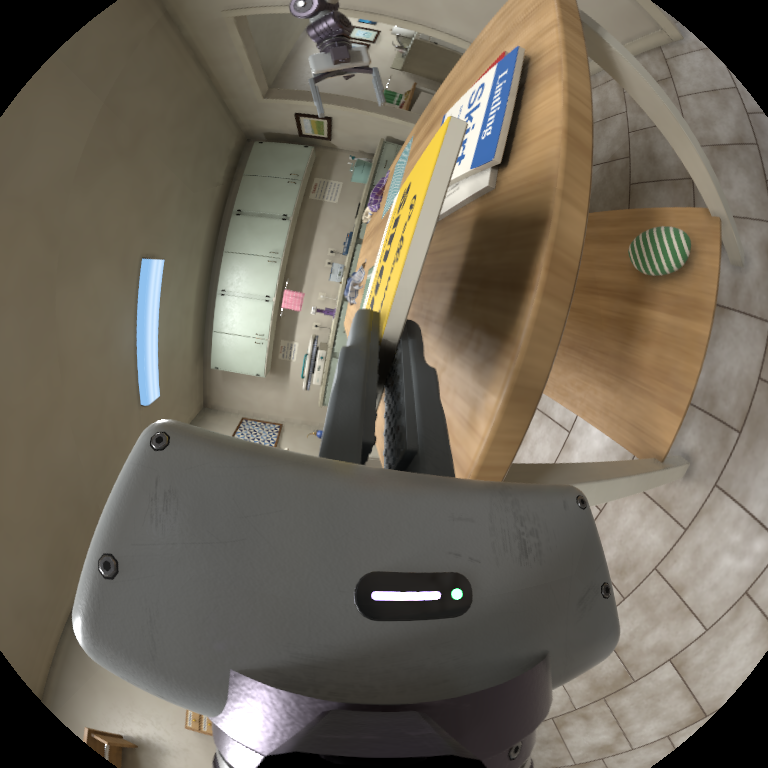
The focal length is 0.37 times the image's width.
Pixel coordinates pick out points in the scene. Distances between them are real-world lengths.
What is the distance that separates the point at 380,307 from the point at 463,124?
0.291ft

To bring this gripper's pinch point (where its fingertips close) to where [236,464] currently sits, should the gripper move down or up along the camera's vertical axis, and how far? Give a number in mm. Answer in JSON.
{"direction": "down", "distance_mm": 48}

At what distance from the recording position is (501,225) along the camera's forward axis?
0.171 metres

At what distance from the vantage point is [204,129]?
1372mm

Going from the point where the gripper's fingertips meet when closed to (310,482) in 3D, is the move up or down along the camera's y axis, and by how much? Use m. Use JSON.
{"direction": "down", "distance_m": 0.051}

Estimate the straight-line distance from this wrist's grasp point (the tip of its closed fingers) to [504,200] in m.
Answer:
0.139

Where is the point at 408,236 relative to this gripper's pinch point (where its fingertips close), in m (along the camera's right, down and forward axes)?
(0.009, -0.019, -0.049)

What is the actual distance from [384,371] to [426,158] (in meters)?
0.097

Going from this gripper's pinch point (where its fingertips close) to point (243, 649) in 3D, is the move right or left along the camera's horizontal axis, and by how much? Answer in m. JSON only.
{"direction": "left", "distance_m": 0.018}

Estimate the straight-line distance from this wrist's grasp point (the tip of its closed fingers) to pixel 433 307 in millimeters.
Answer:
156

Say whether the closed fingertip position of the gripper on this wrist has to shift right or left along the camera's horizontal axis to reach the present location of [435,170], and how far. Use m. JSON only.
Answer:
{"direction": "right", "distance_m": 0.018}

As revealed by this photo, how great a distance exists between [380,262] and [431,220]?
0.124 metres

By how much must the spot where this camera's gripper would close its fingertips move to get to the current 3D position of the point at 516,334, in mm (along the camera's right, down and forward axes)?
(77, 6, 7)

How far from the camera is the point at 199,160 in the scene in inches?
61.87

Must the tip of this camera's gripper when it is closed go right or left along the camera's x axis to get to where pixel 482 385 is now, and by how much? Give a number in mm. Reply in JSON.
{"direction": "right", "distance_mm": 65}

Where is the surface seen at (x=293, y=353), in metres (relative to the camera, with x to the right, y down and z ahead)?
(-1.108, -0.373, 3.316)

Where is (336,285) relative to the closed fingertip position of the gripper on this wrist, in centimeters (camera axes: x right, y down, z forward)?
(-55.5, -111.7, 298.4)

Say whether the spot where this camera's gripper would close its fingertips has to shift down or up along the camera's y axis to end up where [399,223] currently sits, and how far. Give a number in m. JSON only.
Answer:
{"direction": "up", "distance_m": 0.052}

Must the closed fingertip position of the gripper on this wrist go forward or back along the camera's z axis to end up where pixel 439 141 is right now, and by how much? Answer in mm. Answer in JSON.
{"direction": "back", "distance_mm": 69}

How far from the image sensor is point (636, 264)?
1.450 ft
